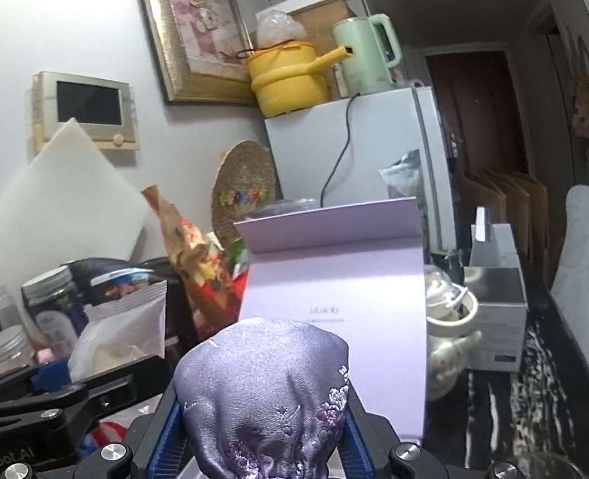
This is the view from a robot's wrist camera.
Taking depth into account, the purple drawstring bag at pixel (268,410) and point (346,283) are 0.309 metres apart.
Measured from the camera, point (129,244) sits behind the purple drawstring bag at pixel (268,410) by 0.481 metres.
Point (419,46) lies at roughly 3.083 metres from the camera.
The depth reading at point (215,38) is 0.901 metres.
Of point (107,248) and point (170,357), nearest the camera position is point (170,357).
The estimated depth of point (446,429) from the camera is 0.328 metres.
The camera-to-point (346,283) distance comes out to 0.383 metres.
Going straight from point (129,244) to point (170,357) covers 0.260 metres.
